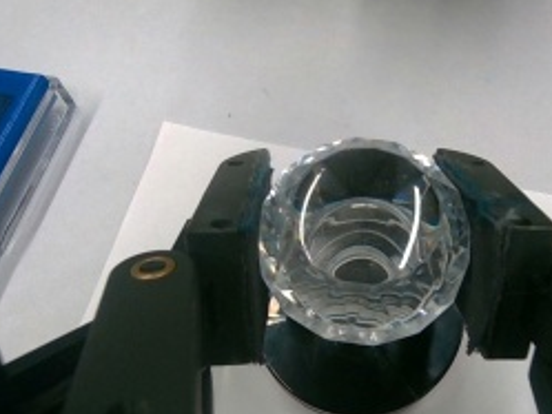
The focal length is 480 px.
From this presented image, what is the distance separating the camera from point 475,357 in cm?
12.2

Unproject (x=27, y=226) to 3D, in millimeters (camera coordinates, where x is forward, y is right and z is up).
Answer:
(156, -75, -6)

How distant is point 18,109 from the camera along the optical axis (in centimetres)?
15.7

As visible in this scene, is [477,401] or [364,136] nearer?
[477,401]

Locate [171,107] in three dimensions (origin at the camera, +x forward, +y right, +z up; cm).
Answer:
(17.1, -3.5, 3.4)

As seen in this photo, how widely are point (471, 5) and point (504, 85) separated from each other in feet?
0.13

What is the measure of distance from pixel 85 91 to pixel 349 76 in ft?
0.30

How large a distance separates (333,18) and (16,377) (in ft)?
0.52

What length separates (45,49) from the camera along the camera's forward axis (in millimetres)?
190

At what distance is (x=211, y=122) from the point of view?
16.6 cm

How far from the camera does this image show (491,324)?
8.1cm

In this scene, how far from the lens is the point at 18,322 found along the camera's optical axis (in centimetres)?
14.3

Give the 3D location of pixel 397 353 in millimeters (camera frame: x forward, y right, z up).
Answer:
(98, 26, -31)

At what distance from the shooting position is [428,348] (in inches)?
3.88

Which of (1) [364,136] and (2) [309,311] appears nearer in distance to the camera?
(2) [309,311]

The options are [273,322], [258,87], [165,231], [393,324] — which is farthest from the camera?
[258,87]

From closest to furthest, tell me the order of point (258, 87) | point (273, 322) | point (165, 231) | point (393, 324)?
1. point (393, 324)
2. point (273, 322)
3. point (165, 231)
4. point (258, 87)

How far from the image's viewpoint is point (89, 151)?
166 millimetres

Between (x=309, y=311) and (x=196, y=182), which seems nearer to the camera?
(x=309, y=311)

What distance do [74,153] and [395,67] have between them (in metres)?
0.11

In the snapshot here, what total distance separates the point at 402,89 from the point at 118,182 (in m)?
0.10

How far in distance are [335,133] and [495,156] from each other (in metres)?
0.05

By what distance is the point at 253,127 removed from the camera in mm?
163
